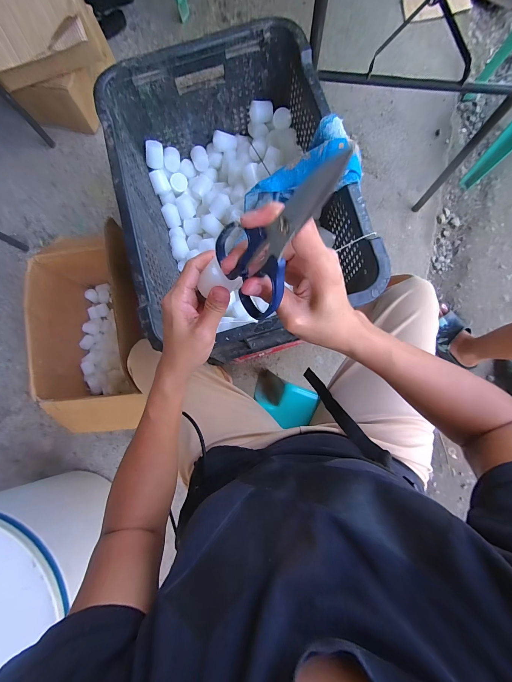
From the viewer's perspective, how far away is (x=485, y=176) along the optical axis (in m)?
1.054

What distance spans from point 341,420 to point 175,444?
27.4 cm

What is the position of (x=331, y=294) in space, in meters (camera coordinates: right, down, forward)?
(0.060, -0.037, 0.222)

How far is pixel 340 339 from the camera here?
25.0 cm

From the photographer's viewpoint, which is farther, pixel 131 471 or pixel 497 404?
pixel 131 471

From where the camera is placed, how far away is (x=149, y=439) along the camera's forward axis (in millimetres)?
310

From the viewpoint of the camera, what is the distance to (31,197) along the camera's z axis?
44.17 inches

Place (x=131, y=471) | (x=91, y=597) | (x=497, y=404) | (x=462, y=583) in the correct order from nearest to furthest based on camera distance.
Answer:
1. (x=462, y=583)
2. (x=91, y=597)
3. (x=497, y=404)
4. (x=131, y=471)

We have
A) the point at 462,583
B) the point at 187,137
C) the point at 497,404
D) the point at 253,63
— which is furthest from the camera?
the point at 187,137

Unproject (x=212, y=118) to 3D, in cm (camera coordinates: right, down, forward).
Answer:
(-9.5, -48.0, 60.1)

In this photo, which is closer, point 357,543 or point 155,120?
point 357,543

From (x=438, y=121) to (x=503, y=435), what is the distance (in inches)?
54.66

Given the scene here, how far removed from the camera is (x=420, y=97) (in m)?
1.129

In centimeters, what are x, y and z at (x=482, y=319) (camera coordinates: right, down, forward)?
(79.4, -7.4, 98.2)

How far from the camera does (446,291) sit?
1013mm

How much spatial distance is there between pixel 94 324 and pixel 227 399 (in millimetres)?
707

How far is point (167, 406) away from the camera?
12.08 inches

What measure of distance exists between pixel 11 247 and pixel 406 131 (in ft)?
5.374

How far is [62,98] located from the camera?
3.285 ft

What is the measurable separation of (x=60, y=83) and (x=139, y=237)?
998 mm

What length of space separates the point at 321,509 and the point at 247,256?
0.690ft

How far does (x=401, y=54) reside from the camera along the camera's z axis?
1.153 meters

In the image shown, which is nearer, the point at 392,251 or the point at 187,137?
the point at 187,137
